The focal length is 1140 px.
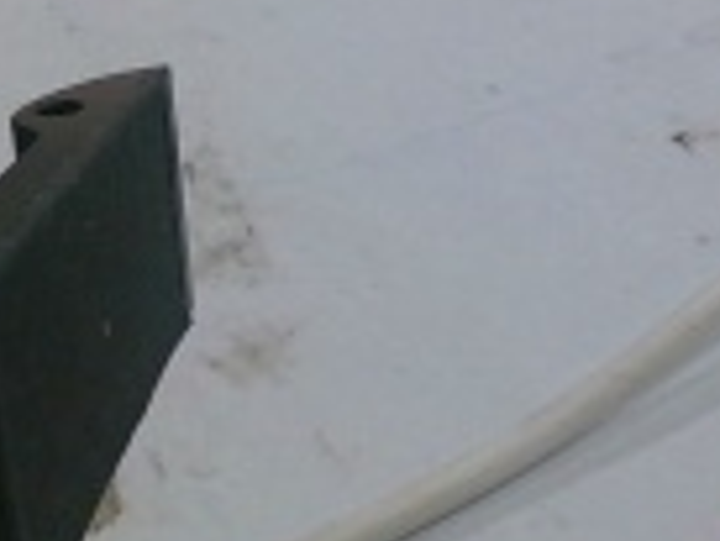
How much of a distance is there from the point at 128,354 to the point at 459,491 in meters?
0.11

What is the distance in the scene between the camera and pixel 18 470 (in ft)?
0.26

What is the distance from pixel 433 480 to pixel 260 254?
0.08m

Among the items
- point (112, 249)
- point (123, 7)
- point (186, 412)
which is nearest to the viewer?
point (112, 249)

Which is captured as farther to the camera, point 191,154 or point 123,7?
point 123,7

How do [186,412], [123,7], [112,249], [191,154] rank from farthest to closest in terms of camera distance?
[123,7]
[191,154]
[186,412]
[112,249]

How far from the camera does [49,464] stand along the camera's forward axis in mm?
84

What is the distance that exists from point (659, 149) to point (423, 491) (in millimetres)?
125

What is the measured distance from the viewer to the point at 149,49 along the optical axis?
1.162 ft

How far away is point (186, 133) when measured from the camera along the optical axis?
31.0cm

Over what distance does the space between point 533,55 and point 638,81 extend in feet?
0.11

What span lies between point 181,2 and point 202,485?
21.6cm

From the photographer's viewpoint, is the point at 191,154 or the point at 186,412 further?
the point at 191,154

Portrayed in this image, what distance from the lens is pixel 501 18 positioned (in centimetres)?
35.0

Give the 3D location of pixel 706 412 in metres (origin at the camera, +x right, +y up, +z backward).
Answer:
(0.064, -0.026, -0.209)

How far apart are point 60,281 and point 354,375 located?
0.14m

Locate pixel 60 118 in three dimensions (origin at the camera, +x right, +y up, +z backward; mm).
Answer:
(-25, 13, -100)

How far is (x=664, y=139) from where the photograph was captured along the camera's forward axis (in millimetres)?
285

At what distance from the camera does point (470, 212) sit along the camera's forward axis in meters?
0.27

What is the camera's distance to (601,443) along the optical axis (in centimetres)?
20.6

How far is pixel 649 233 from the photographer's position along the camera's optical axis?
253 millimetres

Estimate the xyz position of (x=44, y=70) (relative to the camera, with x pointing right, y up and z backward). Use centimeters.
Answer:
(-9.4, 6.1, -35.0)
